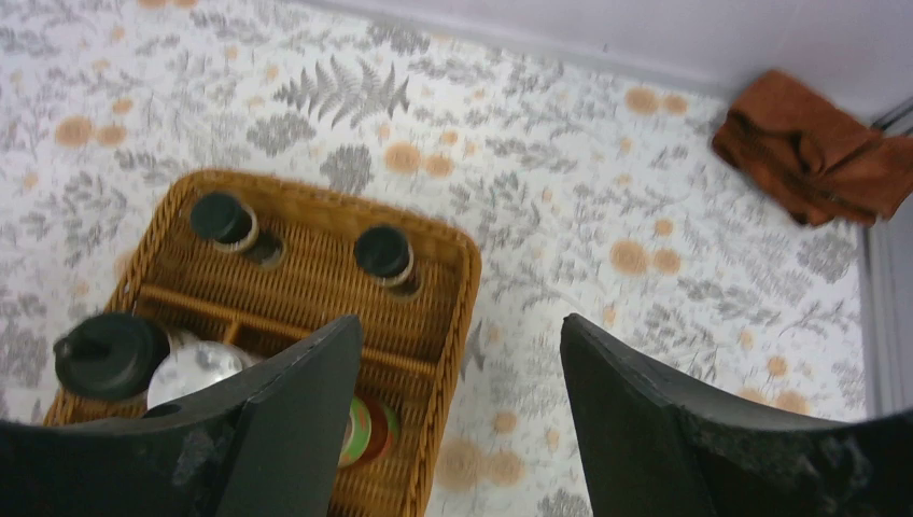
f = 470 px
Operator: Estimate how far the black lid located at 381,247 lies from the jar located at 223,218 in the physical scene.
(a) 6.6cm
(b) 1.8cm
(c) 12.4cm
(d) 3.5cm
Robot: c
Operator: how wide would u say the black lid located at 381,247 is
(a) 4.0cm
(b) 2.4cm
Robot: a
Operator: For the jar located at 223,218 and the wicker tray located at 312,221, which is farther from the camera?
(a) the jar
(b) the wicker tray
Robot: b
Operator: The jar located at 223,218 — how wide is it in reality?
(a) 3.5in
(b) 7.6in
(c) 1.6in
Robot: c
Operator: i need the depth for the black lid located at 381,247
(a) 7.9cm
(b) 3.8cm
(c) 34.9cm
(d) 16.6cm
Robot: c
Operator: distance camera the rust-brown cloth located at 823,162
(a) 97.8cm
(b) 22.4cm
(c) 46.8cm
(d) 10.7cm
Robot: c
